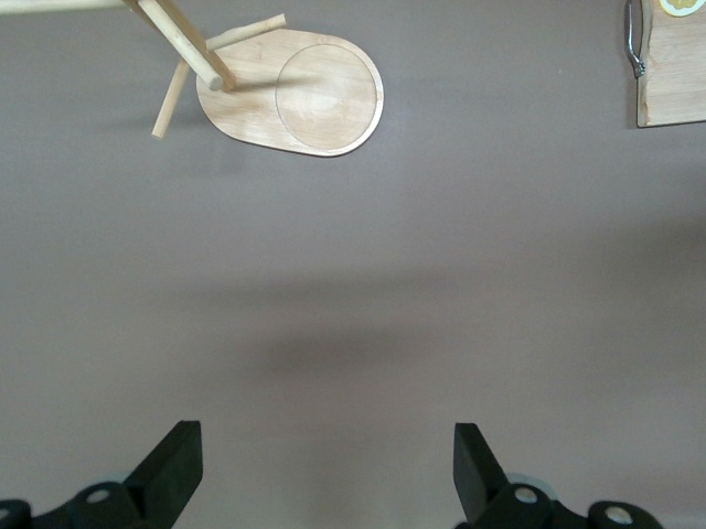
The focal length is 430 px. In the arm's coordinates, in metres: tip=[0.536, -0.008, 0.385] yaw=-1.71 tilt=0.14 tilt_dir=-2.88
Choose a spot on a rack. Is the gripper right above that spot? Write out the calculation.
Rack: at (303, 93)
Spot straight below the gripper: (331, 253)
Offset right in the image: about -0.027 m
Offset up in the image: about 0.193 m
Image right, in the arm's axes = (cos(yaw), sin(yaw)) = (cos(-1.71), sin(-1.71)) = (-0.139, -0.990)
Image up, in the arm's axes = (-sin(yaw), cos(yaw)) = (0.990, -0.139)
Move = offset right * image right + offset up * image up = -0.027 * (-0.139, -0.990) + 0.193 * (0.990, -0.139) = (0.195, 0.000) m
New position = tip + move = (0.536, -0.008) + (0.195, 0.000) = (0.731, -0.008) m
Distance to move = sqrt(0.195^2 + 0.000^2) = 0.195 m
Lined up (within 0.02 m)? 0.195 >= 0.02, so no
